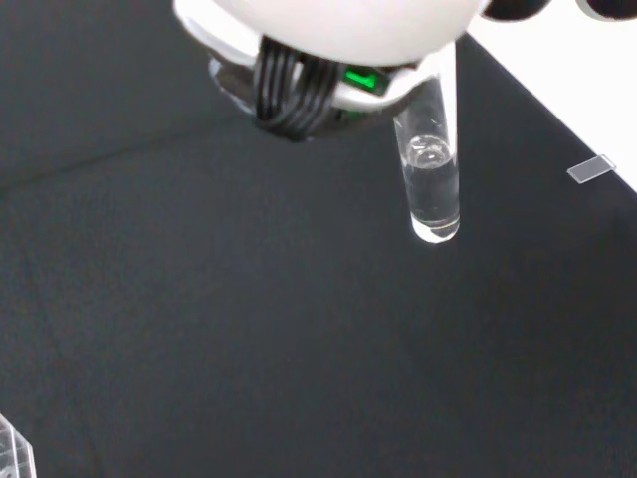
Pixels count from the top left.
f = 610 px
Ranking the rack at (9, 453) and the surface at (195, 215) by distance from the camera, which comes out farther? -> The surface at (195, 215)
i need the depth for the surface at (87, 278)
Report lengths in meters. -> 0.451 meters
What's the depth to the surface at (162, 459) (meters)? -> 0.384 meters
